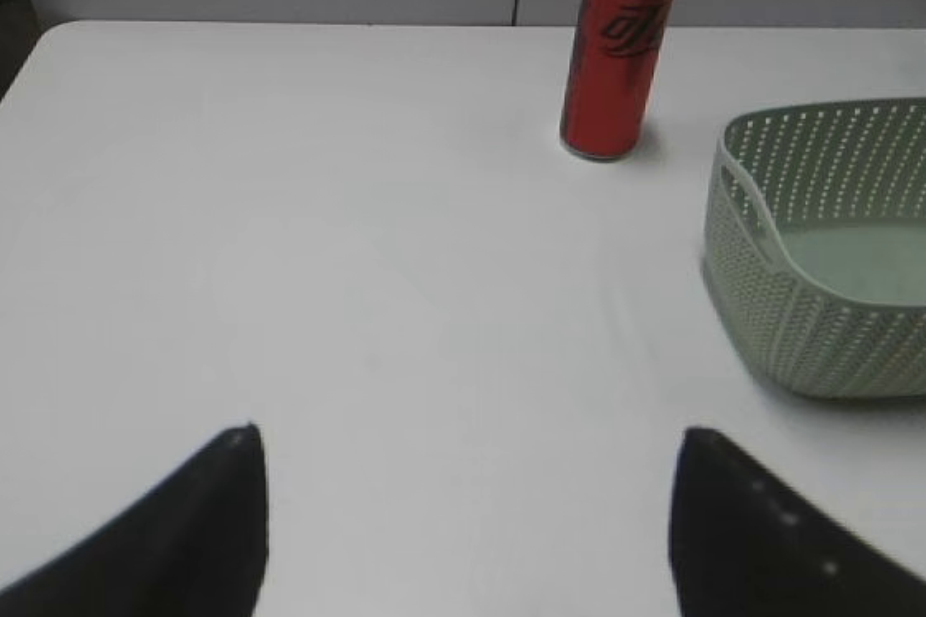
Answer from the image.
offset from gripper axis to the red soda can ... Right by 10.0cm; up by 2.3cm.
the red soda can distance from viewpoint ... 50.0cm.
